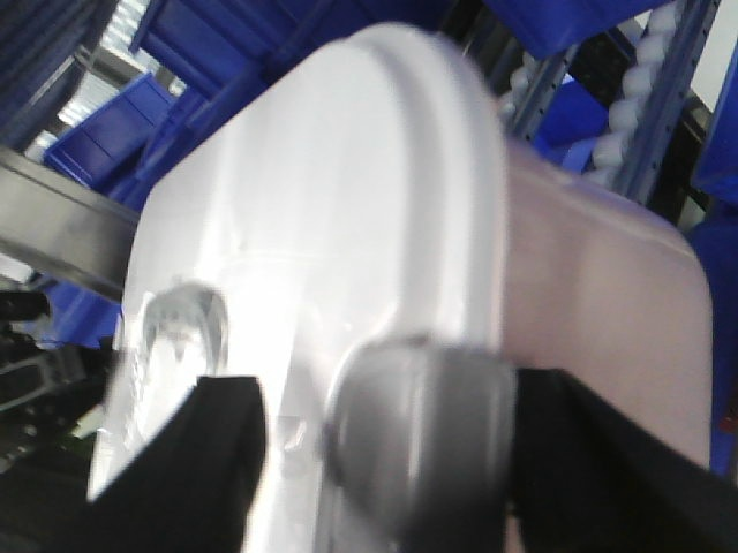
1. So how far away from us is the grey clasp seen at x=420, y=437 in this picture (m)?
It's roughly 0.100 m from the lens.
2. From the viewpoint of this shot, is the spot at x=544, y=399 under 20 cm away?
yep
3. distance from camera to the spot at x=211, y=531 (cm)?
Its depth is about 6.9 cm.
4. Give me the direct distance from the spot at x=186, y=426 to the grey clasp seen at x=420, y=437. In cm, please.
About 3.9 cm apart.
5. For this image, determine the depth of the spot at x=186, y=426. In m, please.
That's 0.090 m.
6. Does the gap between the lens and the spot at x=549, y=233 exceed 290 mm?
nope
